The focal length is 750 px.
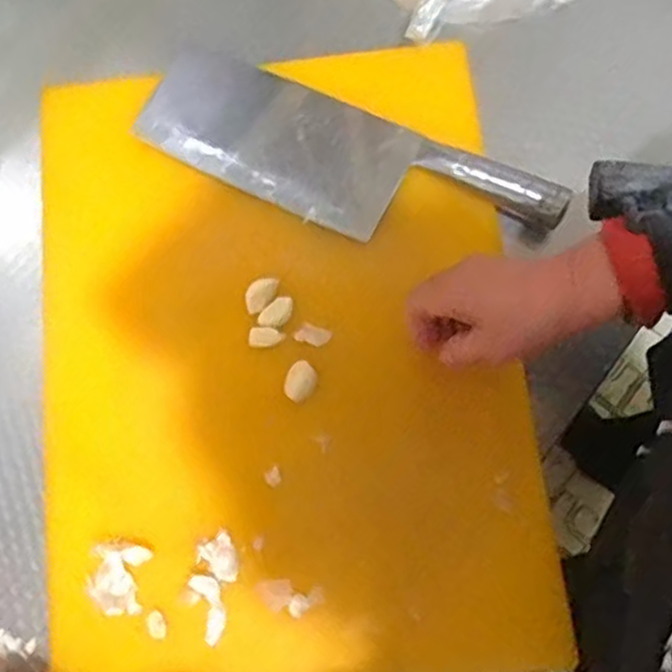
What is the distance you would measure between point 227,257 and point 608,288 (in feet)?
0.90

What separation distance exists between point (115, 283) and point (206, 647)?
10.01 inches

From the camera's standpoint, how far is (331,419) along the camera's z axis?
1.710 ft

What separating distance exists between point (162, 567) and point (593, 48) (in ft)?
1.64

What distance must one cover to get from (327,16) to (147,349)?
326 millimetres

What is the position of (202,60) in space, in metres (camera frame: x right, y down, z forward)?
(-0.108, -0.224, 0.600)

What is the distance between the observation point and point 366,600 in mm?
498

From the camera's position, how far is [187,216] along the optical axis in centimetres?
55.5

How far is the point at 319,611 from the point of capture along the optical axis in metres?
0.49

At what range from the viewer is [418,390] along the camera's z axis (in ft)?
1.71

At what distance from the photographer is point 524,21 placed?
573mm

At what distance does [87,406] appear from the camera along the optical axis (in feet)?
1.71

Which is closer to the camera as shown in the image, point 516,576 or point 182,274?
point 516,576

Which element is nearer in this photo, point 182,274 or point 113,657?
point 113,657

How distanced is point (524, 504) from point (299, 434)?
0.16 m

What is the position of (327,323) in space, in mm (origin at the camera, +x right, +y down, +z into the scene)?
(-6, -9, 533)

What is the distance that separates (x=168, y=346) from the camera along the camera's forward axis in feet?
1.75

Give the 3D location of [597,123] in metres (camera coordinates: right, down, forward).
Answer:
(0.205, -0.166, 0.575)

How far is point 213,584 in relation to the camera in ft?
1.62

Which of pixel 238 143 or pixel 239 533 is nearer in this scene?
pixel 239 533

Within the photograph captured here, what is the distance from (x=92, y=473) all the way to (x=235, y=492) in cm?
9.7
